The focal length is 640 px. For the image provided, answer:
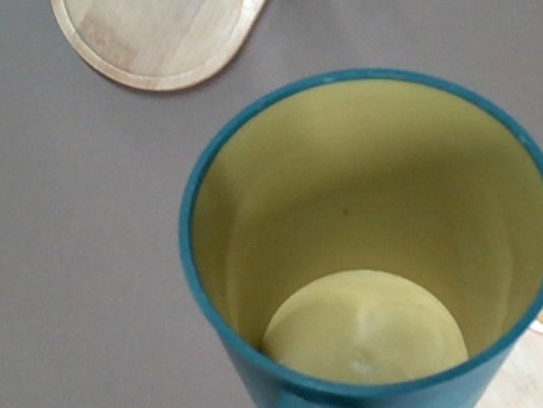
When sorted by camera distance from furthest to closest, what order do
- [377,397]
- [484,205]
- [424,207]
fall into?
1. [424,207]
2. [484,205]
3. [377,397]

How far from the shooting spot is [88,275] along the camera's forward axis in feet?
1.569

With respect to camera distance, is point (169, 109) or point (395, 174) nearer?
point (395, 174)

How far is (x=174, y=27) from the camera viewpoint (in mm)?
458

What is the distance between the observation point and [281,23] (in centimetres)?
46.7

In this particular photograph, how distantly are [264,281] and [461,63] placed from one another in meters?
0.323

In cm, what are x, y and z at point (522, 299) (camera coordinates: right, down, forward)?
(6.1, 2.3, 14.8)

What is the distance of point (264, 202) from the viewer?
0.597ft

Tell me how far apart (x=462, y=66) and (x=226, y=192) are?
352 millimetres

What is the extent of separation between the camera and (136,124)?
0.472 metres

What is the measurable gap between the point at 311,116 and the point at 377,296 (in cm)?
8.2

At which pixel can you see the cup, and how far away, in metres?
(370, 265), 0.224 metres

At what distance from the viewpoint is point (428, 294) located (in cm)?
21.8

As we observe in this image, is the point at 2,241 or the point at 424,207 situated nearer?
the point at 424,207

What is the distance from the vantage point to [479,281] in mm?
185

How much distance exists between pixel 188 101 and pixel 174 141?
30mm

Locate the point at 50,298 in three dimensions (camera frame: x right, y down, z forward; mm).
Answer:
(-160, 69, 479)

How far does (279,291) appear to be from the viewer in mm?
219
